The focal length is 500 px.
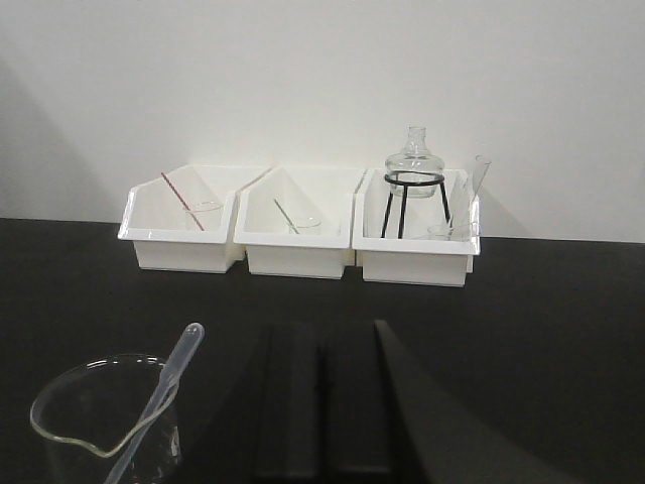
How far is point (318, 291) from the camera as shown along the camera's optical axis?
60.2 centimetres

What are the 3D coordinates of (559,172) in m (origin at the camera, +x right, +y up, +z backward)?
(0.353, 0.079, -0.744)

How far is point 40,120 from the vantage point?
874mm

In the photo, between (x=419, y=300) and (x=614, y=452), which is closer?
(x=614, y=452)

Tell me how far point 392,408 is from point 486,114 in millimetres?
722

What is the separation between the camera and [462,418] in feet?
0.254

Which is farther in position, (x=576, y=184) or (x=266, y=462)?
(x=576, y=184)

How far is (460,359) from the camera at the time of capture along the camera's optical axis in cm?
46.0

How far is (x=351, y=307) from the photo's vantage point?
0.563 metres

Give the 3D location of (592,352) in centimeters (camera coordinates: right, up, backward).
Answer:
(25.0, -11.7, -46.5)

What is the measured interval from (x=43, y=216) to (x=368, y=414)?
0.997m

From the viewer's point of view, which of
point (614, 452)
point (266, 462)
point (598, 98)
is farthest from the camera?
point (598, 98)

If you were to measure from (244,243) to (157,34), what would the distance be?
403 millimetres

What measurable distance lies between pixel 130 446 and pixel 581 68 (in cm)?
72.1

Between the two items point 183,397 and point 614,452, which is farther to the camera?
point 183,397

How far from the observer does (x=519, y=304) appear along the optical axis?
0.560 meters

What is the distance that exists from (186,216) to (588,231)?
23.73 inches

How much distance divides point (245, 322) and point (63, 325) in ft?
0.650

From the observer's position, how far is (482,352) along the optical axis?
47.0 centimetres

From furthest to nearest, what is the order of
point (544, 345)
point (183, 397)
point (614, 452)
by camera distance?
point (544, 345) → point (183, 397) → point (614, 452)

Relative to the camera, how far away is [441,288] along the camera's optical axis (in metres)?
0.601

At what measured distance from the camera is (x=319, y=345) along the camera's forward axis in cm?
10.1

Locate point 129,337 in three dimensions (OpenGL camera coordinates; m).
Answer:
(-0.199, -0.115, -0.516)
